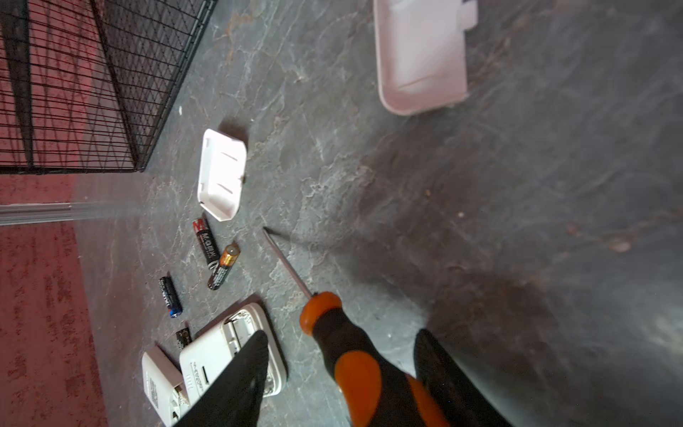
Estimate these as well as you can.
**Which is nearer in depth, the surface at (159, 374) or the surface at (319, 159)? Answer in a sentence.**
Between the surface at (159, 374) and the surface at (319, 159), the lens is nearest to the surface at (319, 159).

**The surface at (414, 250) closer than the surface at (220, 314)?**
yep

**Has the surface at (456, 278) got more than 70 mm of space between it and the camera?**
yep

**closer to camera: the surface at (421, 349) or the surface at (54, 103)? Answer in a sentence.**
Comparing how far the surface at (421, 349) and the surface at (54, 103) are from the camera, the nearer is the surface at (421, 349).

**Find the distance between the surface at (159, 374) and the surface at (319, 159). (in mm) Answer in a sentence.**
Between the surface at (159, 374) and the surface at (319, 159), the distance is 293 mm.

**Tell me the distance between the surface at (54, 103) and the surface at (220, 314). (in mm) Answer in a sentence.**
Measured point to point, the surface at (54, 103) and the surface at (220, 314) are 583 mm apart.

